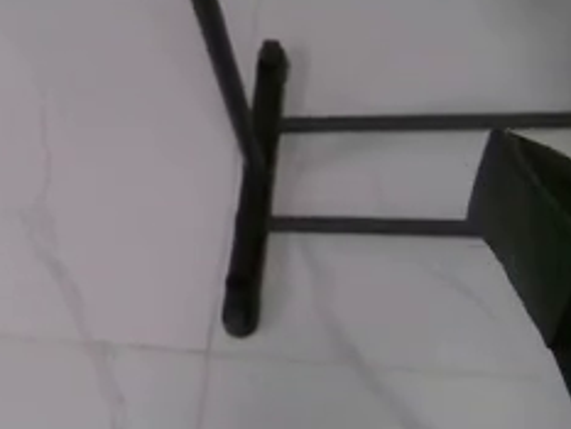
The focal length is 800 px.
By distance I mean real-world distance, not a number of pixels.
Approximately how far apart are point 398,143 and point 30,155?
0.491m

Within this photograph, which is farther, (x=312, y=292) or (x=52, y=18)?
(x=52, y=18)

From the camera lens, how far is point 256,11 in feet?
3.786

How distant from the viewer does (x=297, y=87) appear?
3.537 ft

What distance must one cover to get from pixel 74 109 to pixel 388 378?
56.2 centimetres

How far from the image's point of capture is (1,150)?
109.1 cm

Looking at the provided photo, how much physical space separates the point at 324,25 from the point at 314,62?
0.064 metres

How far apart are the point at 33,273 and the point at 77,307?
0.083 meters

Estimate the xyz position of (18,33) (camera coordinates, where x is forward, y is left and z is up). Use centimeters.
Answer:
(119.9, 42.0, 28.7)

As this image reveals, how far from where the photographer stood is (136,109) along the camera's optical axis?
3.590ft

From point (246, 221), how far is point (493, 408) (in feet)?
1.042

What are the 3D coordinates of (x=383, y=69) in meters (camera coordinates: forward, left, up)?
(1.074, -0.120, 0.187)

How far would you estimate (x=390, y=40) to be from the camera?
3.596 ft

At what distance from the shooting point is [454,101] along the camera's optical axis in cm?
103.6

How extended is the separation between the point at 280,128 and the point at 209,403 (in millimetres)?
362

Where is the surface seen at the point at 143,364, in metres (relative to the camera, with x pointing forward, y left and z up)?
(0.914, 0.165, -0.172)

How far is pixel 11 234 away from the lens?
3.353ft

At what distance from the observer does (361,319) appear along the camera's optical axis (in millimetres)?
913

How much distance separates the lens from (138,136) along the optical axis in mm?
1072

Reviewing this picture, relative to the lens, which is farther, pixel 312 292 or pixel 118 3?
pixel 118 3
